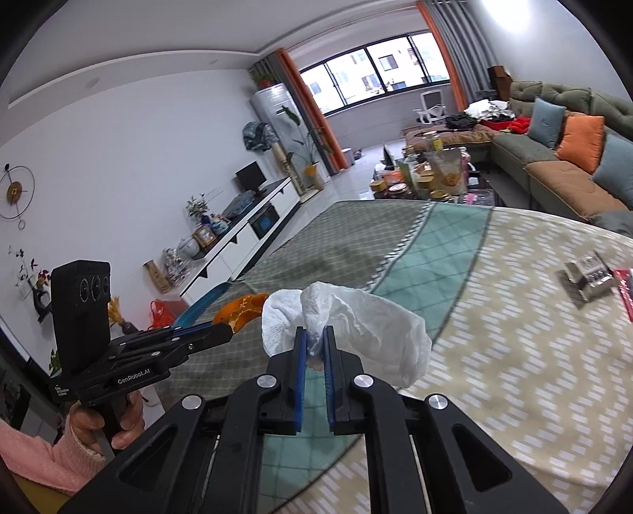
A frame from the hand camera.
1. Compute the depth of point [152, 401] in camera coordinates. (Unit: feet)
4.1
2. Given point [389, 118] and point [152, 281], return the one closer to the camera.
point [152, 281]
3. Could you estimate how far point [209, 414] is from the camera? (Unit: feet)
0.2
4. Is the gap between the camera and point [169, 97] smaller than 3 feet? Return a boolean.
false
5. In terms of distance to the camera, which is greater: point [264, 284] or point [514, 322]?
point [264, 284]
